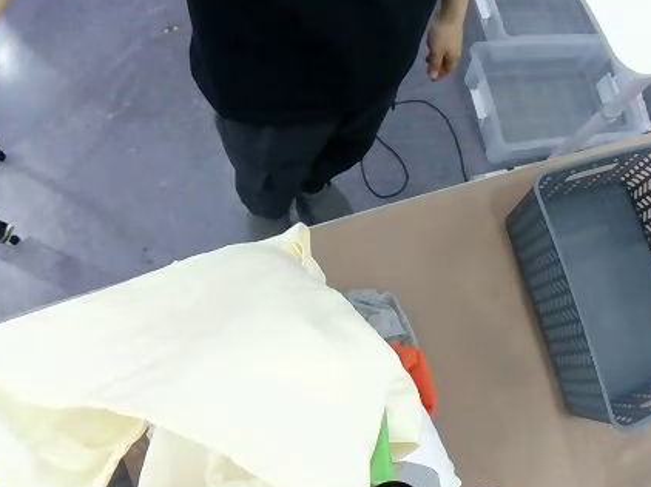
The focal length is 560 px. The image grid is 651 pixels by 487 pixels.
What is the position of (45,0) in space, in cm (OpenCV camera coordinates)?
(-104.3, -90.1, 175.2)

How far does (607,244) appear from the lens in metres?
0.687

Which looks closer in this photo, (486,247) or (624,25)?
(486,247)

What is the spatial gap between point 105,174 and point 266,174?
84.4 cm

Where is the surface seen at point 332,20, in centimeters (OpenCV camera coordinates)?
(0.6, -24.0, 56.8)

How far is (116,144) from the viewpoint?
162.2 centimetres

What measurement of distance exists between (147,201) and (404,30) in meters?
1.121

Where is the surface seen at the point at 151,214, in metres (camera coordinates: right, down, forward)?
(-0.506, -0.084, 1.572)

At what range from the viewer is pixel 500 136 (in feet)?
4.982

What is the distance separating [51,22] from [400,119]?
50.51 inches

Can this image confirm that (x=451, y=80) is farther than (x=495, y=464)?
Yes

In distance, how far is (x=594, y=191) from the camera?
0.704 meters

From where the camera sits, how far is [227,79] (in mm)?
680

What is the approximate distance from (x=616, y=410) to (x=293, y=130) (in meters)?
0.582

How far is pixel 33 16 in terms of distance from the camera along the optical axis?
5.691 ft

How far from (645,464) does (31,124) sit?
6.092ft

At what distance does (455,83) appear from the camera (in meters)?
1.720

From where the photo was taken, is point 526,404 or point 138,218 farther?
point 138,218

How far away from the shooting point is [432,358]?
2.124 feet

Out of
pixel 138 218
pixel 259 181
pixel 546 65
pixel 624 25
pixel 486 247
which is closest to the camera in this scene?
pixel 486 247

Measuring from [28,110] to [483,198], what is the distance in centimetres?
157.1

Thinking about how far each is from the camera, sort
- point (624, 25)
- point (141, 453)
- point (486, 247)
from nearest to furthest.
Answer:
point (141, 453) → point (486, 247) → point (624, 25)

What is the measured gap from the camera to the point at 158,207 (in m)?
1.578
